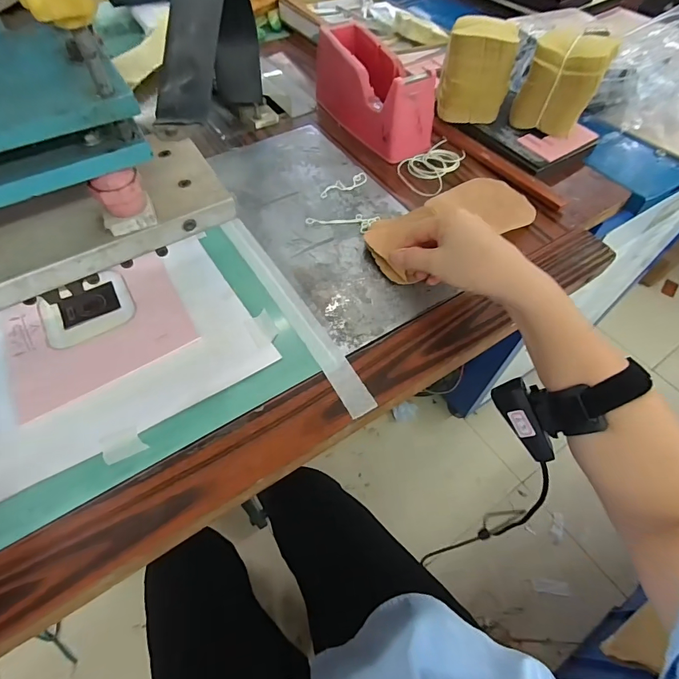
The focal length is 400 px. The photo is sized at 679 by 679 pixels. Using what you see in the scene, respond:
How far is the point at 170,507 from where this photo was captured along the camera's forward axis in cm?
29.0

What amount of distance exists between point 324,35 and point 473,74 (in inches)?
7.98

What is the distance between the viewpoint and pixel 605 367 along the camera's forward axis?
288 mm

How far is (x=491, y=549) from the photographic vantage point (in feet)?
3.152

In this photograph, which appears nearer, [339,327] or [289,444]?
[289,444]

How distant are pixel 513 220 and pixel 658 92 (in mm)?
269

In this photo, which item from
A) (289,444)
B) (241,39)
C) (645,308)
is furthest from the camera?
(645,308)

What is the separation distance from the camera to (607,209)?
1.642 ft

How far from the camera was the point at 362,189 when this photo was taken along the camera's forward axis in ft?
1.611

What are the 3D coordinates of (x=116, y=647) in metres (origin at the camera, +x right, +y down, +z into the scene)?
(-0.483, 0.667, 0.858)

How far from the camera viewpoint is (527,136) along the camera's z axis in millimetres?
509

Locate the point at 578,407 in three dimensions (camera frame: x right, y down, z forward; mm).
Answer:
(179, 51, 297)

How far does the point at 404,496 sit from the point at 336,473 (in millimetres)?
188

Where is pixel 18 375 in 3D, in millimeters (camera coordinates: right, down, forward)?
(-277, 31, 343)

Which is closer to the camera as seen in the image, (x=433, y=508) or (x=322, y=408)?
(x=322, y=408)

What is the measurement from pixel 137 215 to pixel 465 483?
105.1cm

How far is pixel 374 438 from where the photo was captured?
43.39 inches

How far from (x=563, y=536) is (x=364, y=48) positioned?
1.102 metres

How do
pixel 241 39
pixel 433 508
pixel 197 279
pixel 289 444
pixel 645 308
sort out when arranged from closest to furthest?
pixel 289 444
pixel 197 279
pixel 241 39
pixel 433 508
pixel 645 308

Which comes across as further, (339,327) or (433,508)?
(433,508)

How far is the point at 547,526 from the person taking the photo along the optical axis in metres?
0.992

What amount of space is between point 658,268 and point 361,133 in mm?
1321

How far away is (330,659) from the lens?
429 millimetres
